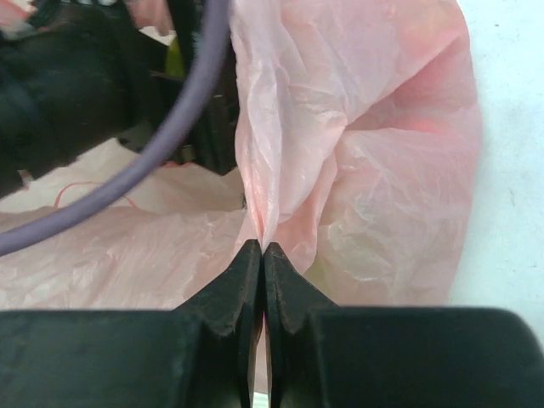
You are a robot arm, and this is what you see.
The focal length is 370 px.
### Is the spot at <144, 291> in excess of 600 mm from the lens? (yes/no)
no

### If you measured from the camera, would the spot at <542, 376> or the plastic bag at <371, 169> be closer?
The spot at <542, 376> is nearer the lens.

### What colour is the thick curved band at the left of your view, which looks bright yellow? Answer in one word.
Grey

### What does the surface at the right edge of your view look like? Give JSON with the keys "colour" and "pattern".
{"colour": "white", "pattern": "plain"}

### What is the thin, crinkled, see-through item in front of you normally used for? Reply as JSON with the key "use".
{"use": "holding or carrying things, or lining a bin"}

